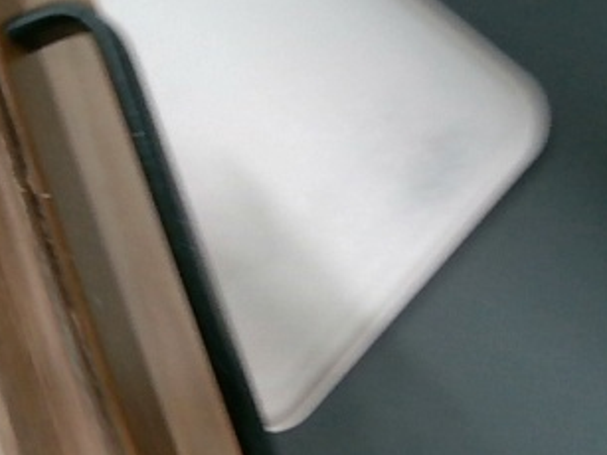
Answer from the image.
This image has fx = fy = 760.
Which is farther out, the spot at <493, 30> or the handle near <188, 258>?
the spot at <493, 30>

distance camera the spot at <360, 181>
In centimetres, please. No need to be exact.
47 cm from the camera.

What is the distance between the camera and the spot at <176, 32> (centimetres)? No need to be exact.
The depth is 49 cm.

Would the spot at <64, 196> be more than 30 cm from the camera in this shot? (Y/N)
N

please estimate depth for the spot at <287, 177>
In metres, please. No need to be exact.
Roughly 0.47 m from the viewpoint.

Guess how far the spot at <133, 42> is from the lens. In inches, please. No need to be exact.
Roughly 19 in from the viewpoint.

